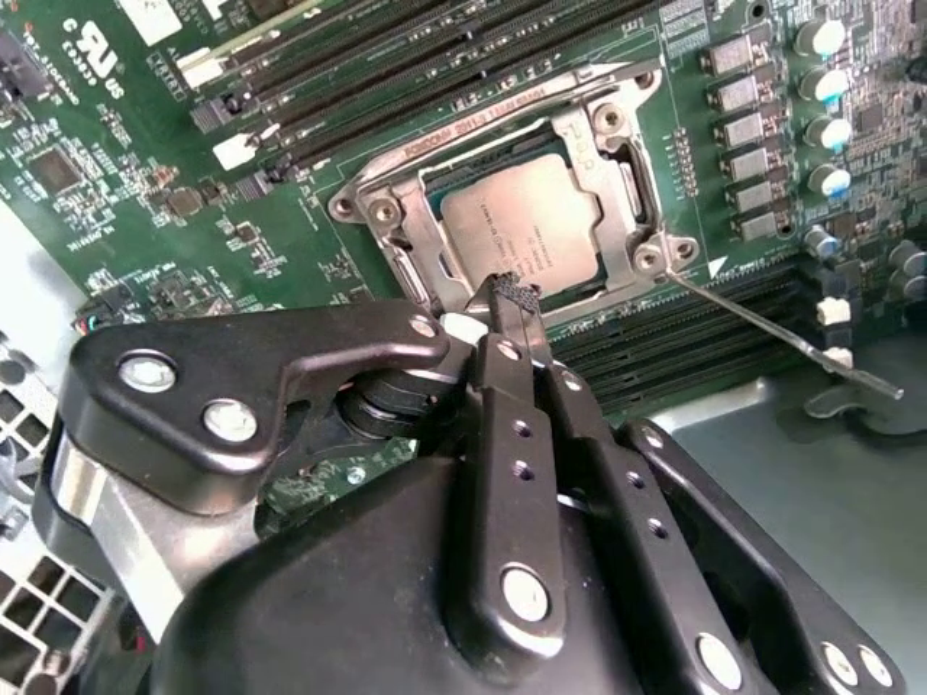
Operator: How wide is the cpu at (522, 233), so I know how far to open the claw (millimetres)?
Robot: I'd say 44 millimetres.
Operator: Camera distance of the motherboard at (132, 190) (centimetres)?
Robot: About 17.4 centimetres from the camera.
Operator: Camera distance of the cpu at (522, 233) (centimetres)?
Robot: Around 17.3 centimetres.
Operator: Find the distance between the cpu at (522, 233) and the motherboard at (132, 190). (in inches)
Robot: It comes to 4.7 inches.
